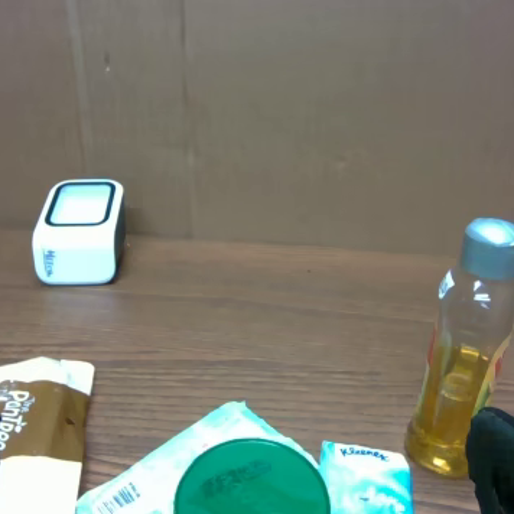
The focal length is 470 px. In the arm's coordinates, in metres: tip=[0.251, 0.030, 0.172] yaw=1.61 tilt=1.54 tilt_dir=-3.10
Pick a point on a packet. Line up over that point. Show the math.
Packet: pixel (366, 474)
Going straight down, the gripper lands: below the picture
Error right in the picture ≈ 0.072 m
Error up in the picture ≈ 0.118 m
Picture right, in the arm's axes = (cos(yaw), sin(yaw)) = (cos(1.61), sin(1.61)) = (-0.039, 0.999)
Picture up, in the arm's axes = (-sin(yaw), cos(yaw)) = (-0.999, -0.039)
Move = error right × picture right + error up × picture up = 0.072 × (-0.039, 0.999) + 0.118 × (-0.999, -0.039) = (-0.121, 0.067) m
Goal = tip + move = (0.251, 0.030) + (-0.121, 0.067) = (0.130, 0.097) m
Length of the move = √((-0.121)² + 0.067²) = 0.138 m
Already lined up (within 0.02 m)? 0.138 ≥ 0.02, so no
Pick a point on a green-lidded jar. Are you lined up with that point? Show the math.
Green-lidded jar: pixel (250, 481)
Going straight down, the gripper lands: below the picture
Error right in the picture ≈ 0.003 m
Error up in the picture ≈ 0.060 m
Picture right, in the arm's axes = (cos(yaw), sin(yaw)) = (cos(1.61), sin(1.61)) = (-0.039, 0.999)
Picture up, in the arm's axes = (-sin(yaw), cos(yaw)) = (-0.999, -0.039)
Move = error right × picture right + error up × picture up = 0.003 × (-0.039, 0.999) + 0.060 × (-0.999, -0.039) = (-0.060, 0.001) m
Goal = tip + move = (0.251, 0.030) + (-0.060, 0.001) = (0.191, 0.031) m
Length of the move = √((-0.060)² + 0.001²) = 0.060 m
Lined up (within 0.02 m)? 0.060 ≥ 0.02, so no
